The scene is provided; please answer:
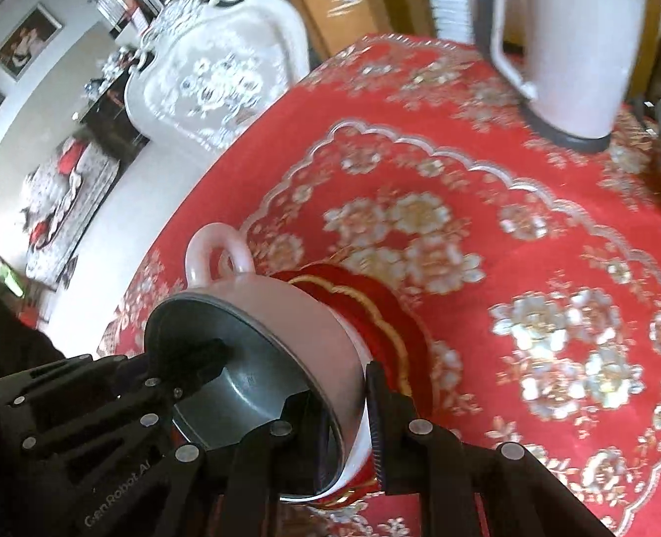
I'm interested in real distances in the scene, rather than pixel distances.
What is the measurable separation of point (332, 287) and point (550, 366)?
0.20m

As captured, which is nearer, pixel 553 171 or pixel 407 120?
pixel 553 171

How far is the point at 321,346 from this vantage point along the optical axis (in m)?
0.10

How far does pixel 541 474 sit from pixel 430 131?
37.5 cm

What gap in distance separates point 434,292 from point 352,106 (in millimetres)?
312

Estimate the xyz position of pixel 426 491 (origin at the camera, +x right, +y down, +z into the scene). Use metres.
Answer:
(0.022, 0.051, 0.054)

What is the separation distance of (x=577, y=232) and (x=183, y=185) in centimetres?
220.7

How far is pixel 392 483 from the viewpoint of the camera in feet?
0.20

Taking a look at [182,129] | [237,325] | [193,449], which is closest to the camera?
[193,449]

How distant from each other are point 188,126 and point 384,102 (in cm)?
56.6

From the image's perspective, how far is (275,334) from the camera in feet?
0.30

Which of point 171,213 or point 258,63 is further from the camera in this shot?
point 171,213

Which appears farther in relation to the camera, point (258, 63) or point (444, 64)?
point (258, 63)

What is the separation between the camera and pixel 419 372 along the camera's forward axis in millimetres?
177

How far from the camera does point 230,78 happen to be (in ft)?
2.12

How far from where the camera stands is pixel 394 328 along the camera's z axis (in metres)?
0.19

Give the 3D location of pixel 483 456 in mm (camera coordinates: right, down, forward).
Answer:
(42, 51, 64)

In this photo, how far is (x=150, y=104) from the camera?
59.7 centimetres

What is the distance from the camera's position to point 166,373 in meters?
0.12

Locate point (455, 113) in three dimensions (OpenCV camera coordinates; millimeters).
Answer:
(161, -208, 341)

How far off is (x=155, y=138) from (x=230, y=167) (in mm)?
424

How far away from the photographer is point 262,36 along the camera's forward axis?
0.58 meters

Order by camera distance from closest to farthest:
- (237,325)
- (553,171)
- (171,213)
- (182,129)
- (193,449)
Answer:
(193,449), (237,325), (553,171), (182,129), (171,213)
